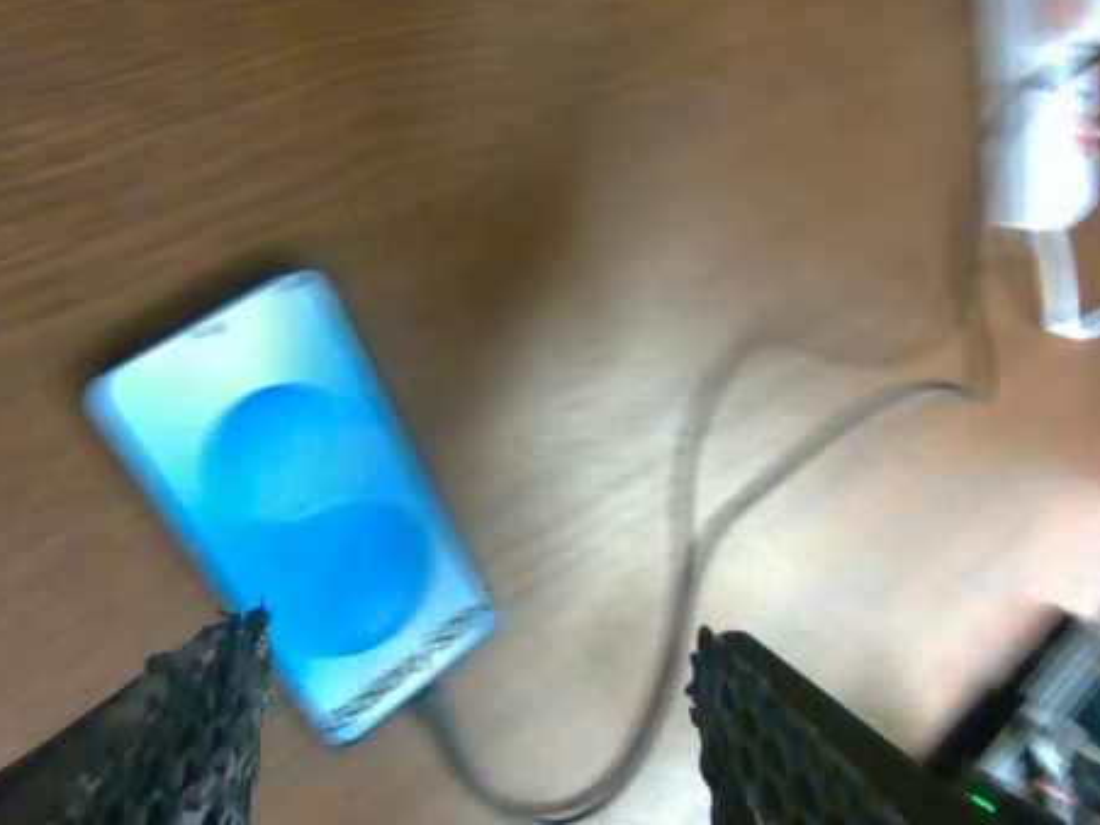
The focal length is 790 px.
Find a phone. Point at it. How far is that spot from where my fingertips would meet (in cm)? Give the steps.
Where the fingertips would meet: pixel (488, 668), depth ≈ 9.5 cm
Phone: pixel (242, 414), depth ≈ 23.7 cm
Ahead = object depth − fingertip depth = 23.7 − 9.5 = 14.2 cm
Right of the fingertips ≈ -7.5 cm
Down from the fingertips ≈ -2.6 cm
Straight-line distance = √(ahead² + right² + down²) = √(14.2² + (-7.5)² + (-2.6)²) = 16.3 cm
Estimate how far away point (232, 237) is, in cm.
23.6
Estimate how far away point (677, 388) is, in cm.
34.7
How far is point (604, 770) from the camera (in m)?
0.364
